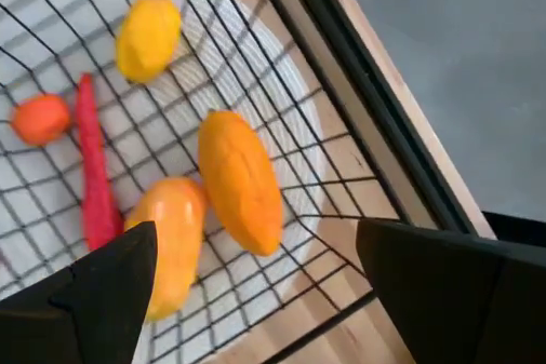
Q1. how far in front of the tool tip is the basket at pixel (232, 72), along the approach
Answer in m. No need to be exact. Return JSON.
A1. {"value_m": 0.23}

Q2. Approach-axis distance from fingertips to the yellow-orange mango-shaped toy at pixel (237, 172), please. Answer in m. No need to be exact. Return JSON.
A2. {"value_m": 0.14}

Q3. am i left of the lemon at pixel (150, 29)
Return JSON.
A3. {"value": false}

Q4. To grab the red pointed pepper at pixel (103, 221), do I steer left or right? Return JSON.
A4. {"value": "left"}

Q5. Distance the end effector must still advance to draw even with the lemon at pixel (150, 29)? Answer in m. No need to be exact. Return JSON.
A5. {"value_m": 0.18}

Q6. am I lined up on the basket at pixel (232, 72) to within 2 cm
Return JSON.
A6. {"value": false}

